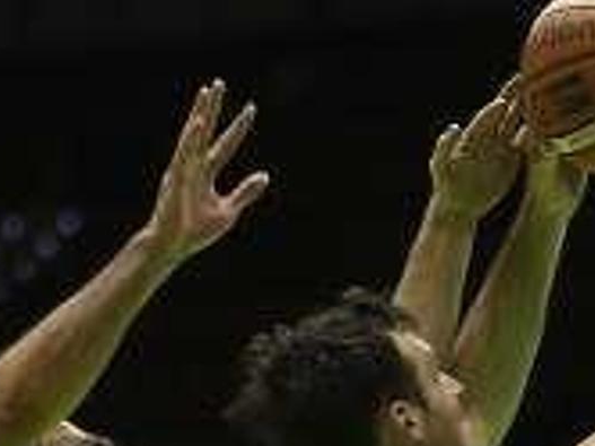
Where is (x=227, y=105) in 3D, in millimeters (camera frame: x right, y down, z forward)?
(-261, -439, 19734)

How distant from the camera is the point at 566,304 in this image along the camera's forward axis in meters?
20.5

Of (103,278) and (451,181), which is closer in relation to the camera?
(103,278)

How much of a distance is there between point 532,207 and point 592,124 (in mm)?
866

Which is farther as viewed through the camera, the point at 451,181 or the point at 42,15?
the point at 42,15

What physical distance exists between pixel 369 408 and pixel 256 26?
12.0 m

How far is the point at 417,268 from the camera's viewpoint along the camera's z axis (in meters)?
8.17

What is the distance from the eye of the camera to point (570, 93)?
7122 mm

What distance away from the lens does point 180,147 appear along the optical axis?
20.6 feet

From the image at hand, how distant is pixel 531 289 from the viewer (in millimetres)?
7987

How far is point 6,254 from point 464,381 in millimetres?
14489

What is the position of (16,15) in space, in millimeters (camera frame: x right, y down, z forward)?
(-1007, -744, 18919)

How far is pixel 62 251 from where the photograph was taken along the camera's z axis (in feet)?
70.4

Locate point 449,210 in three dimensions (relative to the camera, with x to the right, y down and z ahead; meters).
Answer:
(0.24, -0.02, 8.17)

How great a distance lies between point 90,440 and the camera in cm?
795

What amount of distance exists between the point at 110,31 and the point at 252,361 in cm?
1187

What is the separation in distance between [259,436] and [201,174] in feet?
3.13

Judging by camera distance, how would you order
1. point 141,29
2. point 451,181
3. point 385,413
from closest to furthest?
point 385,413, point 451,181, point 141,29

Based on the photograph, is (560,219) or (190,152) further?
(560,219)

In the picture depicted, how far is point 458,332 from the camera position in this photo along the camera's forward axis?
319 inches

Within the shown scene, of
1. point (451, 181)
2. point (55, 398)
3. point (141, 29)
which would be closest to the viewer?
point (55, 398)

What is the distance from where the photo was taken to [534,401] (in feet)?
67.1

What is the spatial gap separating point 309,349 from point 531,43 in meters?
0.62
